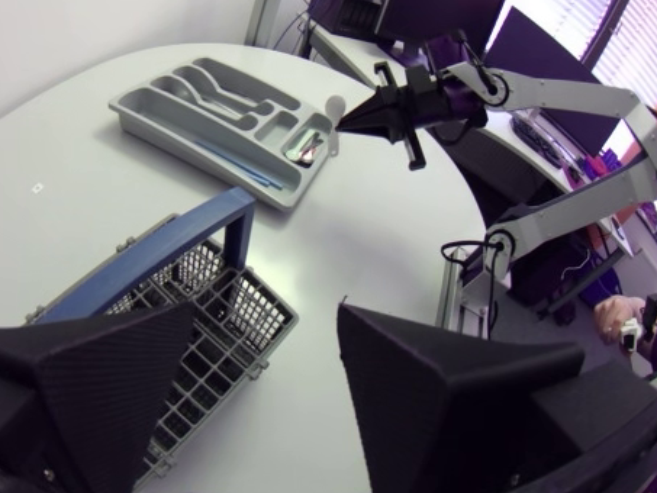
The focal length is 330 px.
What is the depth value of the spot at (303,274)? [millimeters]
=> 436 mm.
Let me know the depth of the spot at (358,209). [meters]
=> 0.552 m.
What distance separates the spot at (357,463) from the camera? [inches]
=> 12.4 in.
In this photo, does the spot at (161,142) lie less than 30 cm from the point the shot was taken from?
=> No.
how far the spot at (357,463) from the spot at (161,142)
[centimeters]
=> 52.4 cm.
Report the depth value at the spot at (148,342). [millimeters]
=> 72 mm.
